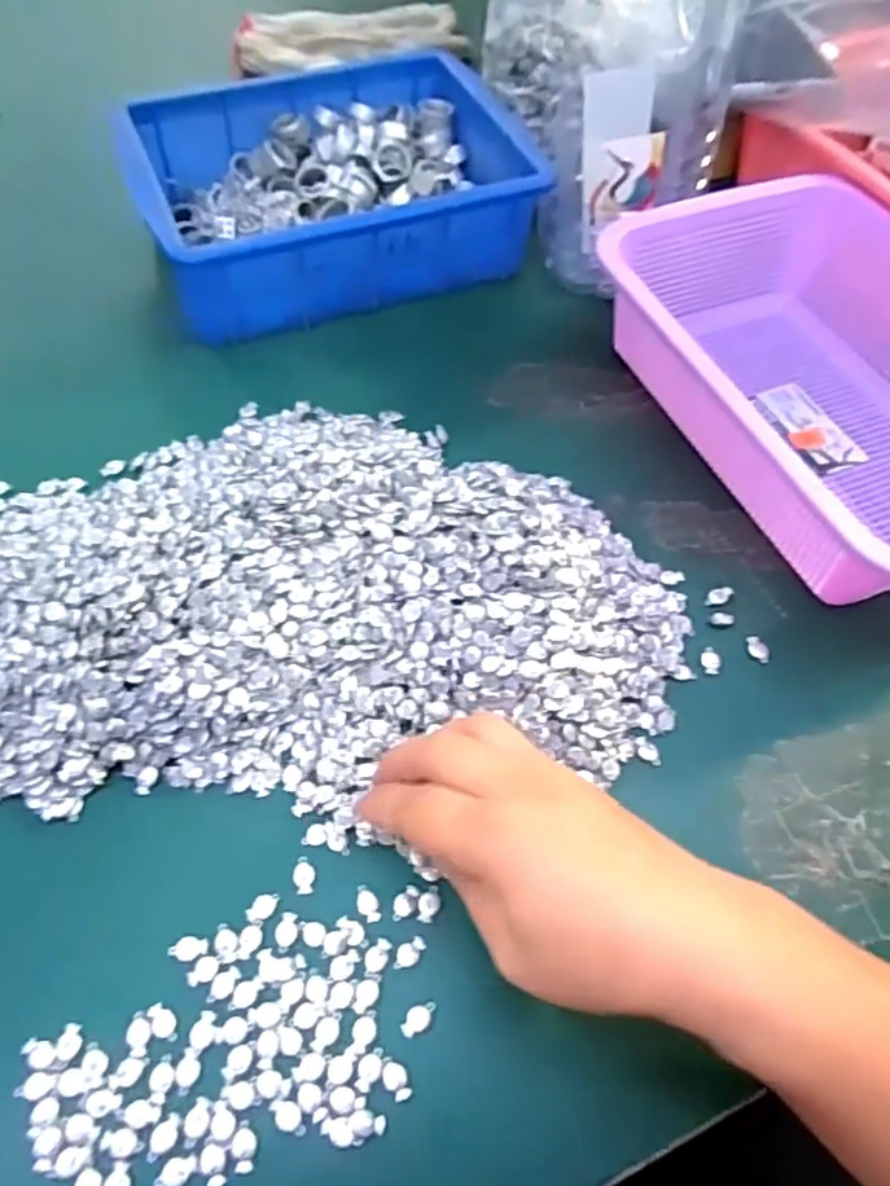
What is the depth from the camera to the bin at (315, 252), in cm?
50.0
